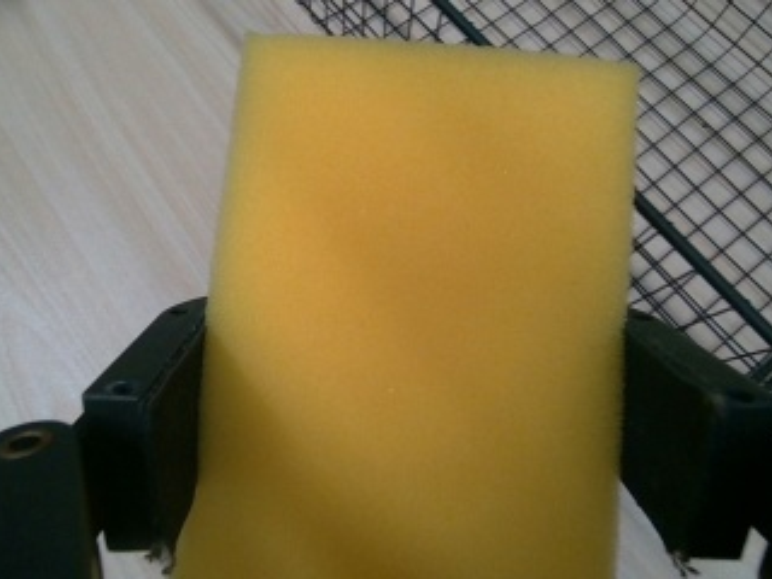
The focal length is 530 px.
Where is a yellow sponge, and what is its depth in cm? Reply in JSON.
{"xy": [418, 295], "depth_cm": 8.1}
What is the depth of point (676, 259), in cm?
21.4
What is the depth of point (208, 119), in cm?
23.8
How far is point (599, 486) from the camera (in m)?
0.081
